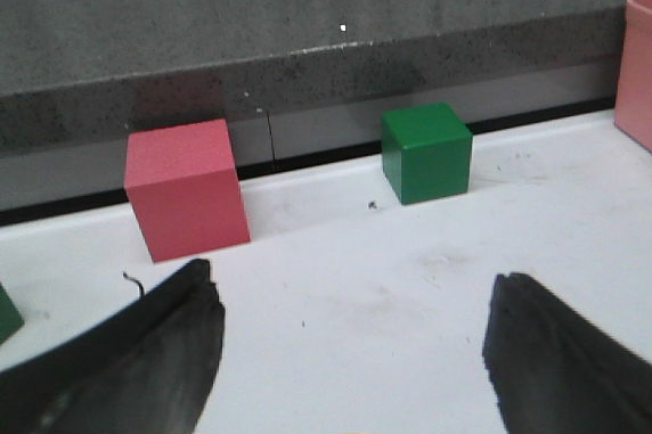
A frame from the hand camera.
Query: Which is horizontally closer to the image's left edge, the red cube at pixel (180, 179) or the green cube at pixel (426, 139)?
A) the green cube B) the red cube
Result: B
Query: From the camera's view, does putting your hand on the right side of the green cube at pixel (426, 139) and pushing move the green cube at pixel (426, 139) toward the red cube at pixel (180, 179)?
A) yes B) no
Result: A
